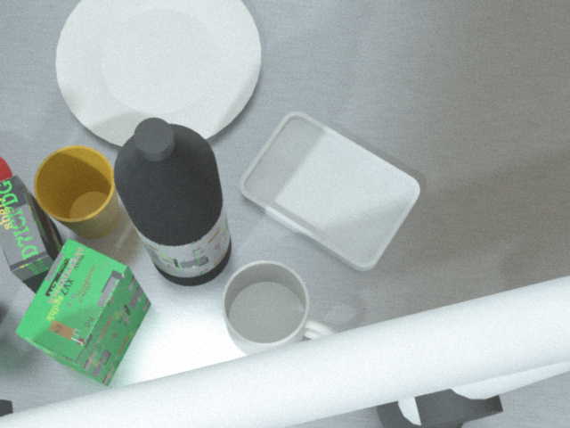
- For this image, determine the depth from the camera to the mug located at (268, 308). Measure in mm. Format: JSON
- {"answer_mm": 998}
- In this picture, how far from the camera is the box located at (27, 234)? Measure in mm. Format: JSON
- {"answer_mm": 858}
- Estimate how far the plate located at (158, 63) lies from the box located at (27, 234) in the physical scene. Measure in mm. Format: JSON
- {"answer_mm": 309}
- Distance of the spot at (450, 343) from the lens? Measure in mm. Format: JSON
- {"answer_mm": 599}
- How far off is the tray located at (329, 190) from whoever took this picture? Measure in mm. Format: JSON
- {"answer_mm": 1040}
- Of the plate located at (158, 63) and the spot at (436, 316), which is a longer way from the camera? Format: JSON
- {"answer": "plate located at (158, 63)"}
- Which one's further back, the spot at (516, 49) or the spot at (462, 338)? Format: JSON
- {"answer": "spot at (516, 49)"}
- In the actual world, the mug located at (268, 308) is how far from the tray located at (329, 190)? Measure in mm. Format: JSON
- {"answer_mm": 148}
